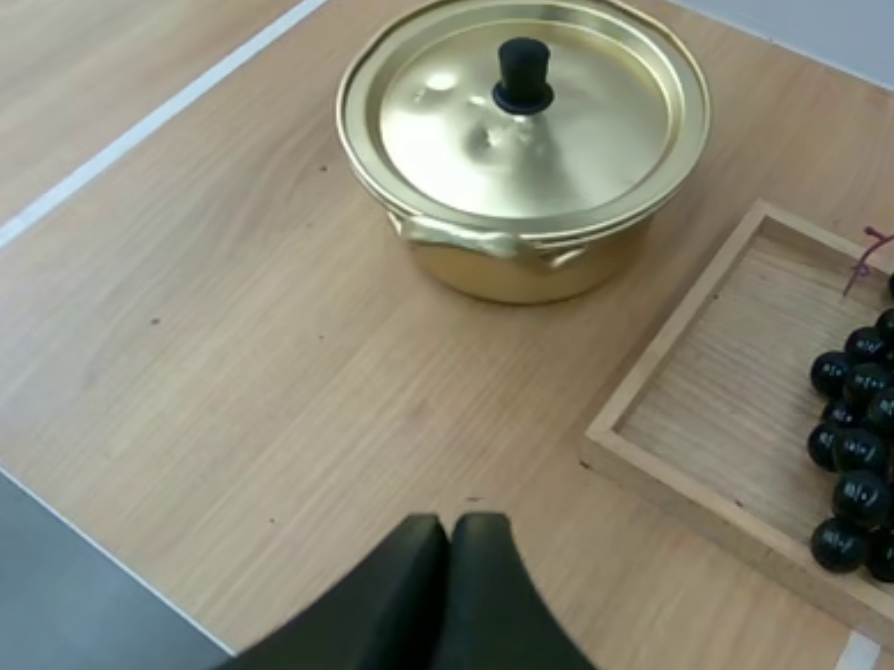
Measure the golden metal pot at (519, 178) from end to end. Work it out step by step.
Real size ≈ 16.4 cm
Edges: (442, 0), (628, 263)
Size in pixels = √((628 - 442)² + (263 - 0)²) = 322 px
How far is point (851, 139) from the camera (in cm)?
50.4
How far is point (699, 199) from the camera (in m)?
0.475
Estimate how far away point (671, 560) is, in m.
0.359
